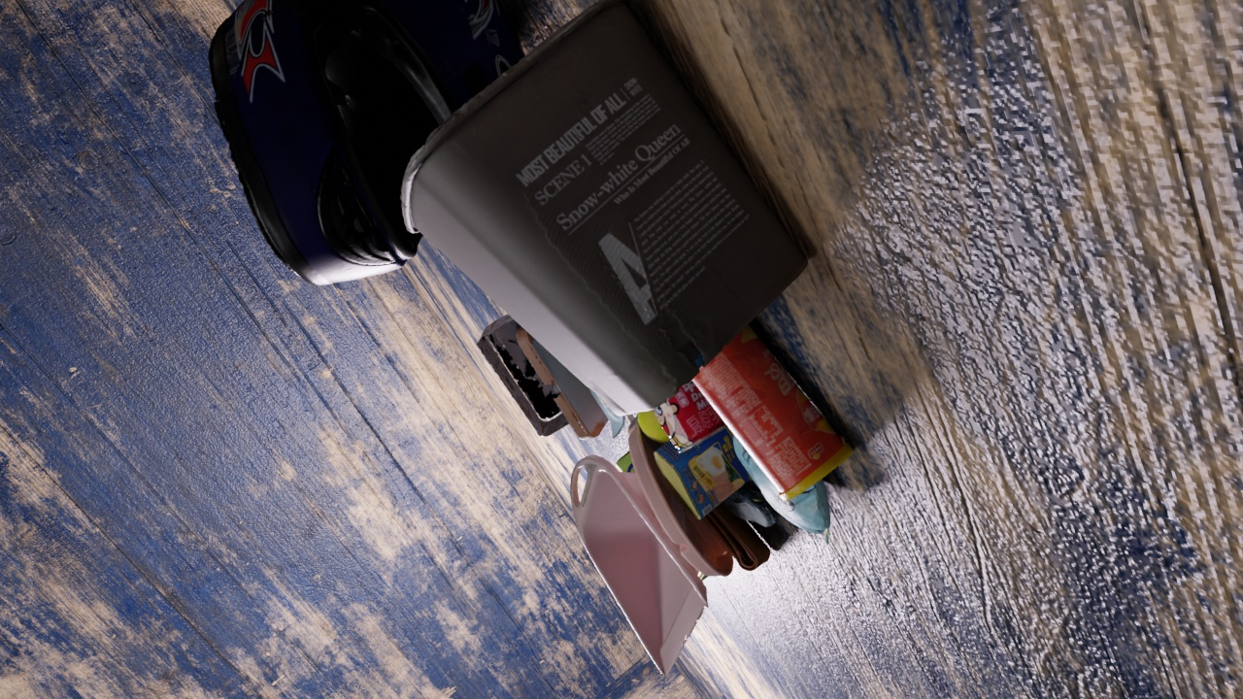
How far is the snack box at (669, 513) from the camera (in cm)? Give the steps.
Endpoints: (630, 438), (729, 574)
Real span ≈ 25.9 cm
Apparent span = √((729 − 630)² + (574 − 438)²) = 168 px
Focal length ≈ 890 px
Depth = focal length × real span / apparent span = 890 × 25.9 / 168 = 137.2 cm
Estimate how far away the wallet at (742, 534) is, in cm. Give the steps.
Endpoints: (717, 507), (761, 565)
Real span ≈ 9.0 cm
Apparent span = √((761 − 717)² + (565 − 507)²) = 73 px
Depth = focal length × real span / apparent span = 890 × 9.0 / 73 = 109.7 cm
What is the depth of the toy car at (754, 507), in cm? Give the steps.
Endpoints: (741, 487), (771, 526)
Real span ≈ 5.9 cm
Apparent span = √((771 − 741)² + (526 − 487)²) = 49 px
Depth = focal length × real span / apparent span = 890 × 5.9 / 49 = 107.2 cm
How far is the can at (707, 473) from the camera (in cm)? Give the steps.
Endpoints: (661, 445), (712, 511)
Real span ≈ 9.4 cm
Apparent span = √((712 − 661)² + (511 − 445)²) = 83 px
Depth = focal length × real span / apparent span = 890 × 9.4 / 83 = 100.8 cm
